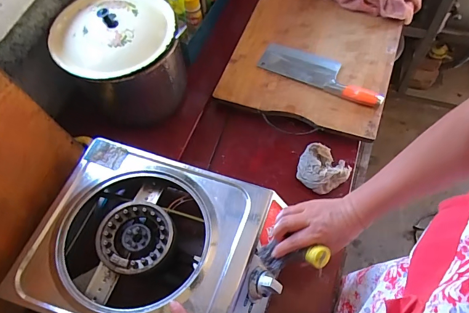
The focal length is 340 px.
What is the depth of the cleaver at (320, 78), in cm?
77.1
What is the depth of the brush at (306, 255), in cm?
50.4
